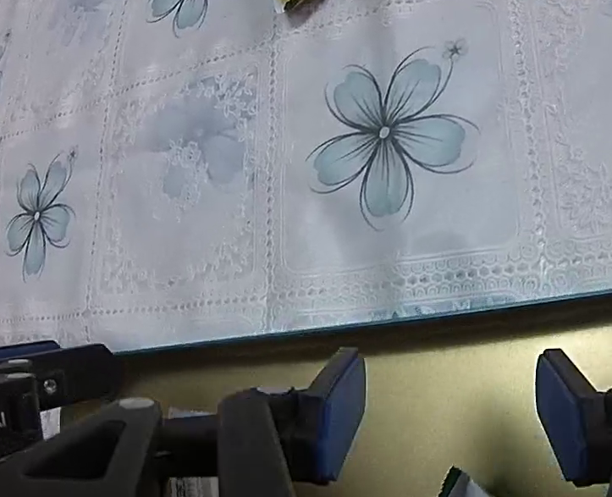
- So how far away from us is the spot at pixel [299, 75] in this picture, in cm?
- Approx. 30.9 cm
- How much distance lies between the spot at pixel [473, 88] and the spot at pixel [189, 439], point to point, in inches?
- Approx. 8.4 in
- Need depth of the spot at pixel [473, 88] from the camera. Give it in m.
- Approx. 0.259 m
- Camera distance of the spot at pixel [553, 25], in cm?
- Approx. 24.7 cm
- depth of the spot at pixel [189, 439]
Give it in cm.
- Approx. 9.4 cm
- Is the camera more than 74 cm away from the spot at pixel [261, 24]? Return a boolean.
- False
